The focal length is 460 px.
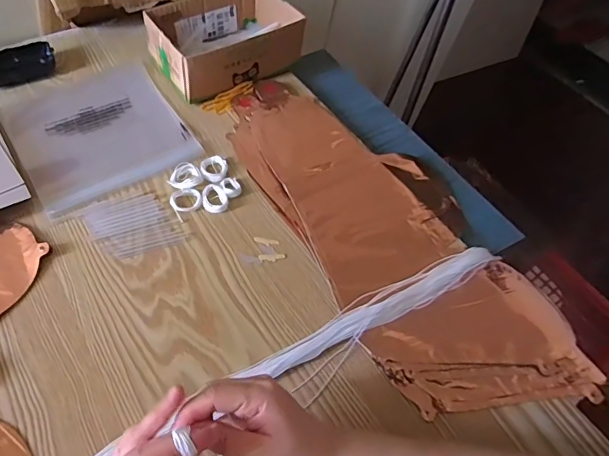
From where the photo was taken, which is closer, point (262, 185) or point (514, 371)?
point (514, 371)

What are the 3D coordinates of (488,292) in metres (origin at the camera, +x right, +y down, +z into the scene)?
(0.183, 0.069, 0.520)

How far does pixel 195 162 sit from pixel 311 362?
0.902 feet

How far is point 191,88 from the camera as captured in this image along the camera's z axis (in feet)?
1.903

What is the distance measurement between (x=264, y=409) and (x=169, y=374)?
146mm

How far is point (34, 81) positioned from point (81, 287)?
344mm

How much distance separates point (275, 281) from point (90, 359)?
199mm

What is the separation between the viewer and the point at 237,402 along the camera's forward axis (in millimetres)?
288

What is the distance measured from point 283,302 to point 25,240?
0.928ft

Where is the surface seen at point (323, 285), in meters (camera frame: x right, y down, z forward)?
(0.016, 0.060, 0.485)

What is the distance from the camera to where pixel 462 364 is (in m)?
0.465

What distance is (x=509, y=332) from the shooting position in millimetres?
499

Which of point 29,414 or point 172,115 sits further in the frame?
point 172,115

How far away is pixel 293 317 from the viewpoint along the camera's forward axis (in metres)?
0.458

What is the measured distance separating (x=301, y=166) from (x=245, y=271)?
0.158m

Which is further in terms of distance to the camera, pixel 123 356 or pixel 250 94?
pixel 250 94

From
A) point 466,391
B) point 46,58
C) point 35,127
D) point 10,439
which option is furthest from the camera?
point 46,58

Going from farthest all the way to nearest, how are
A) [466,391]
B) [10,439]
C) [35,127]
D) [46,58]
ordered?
[46,58], [35,127], [466,391], [10,439]

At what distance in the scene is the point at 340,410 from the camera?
41.6 centimetres

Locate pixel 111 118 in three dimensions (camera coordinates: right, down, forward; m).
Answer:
(-0.256, -0.144, 0.572)

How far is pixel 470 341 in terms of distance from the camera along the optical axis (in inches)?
19.07

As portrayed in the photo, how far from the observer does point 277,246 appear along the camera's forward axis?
1.649ft

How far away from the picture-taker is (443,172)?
63.2cm
